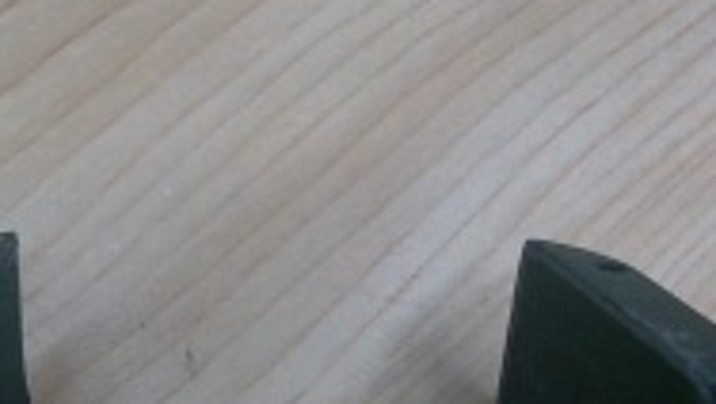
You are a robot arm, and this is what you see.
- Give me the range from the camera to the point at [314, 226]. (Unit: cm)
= 12.0
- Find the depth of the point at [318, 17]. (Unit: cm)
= 14.3
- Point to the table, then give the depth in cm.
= [298, 196], 12.3cm
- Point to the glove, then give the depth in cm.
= Not found
